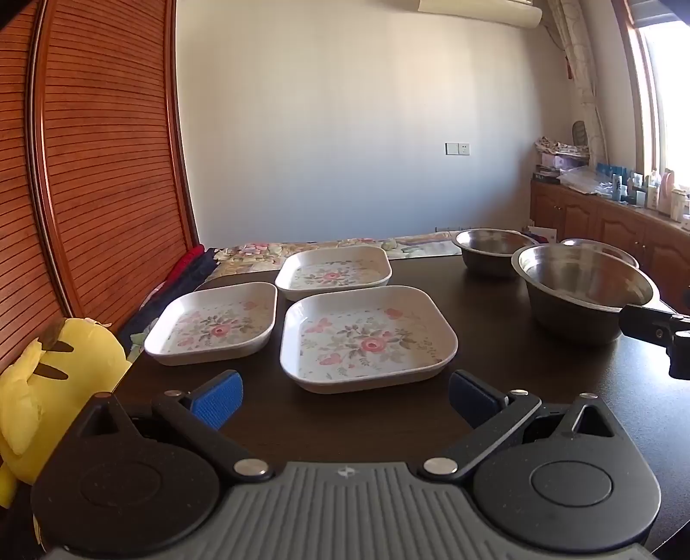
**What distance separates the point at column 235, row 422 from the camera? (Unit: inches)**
approx. 9 in

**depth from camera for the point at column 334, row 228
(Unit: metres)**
approx. 2.22 m

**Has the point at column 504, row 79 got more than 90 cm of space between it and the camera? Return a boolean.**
true

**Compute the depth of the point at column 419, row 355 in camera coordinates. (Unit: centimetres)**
approx. 27 cm

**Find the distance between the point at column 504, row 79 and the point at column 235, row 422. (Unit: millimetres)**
approx. 2522 mm

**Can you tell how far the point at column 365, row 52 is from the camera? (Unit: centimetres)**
approx. 168 cm

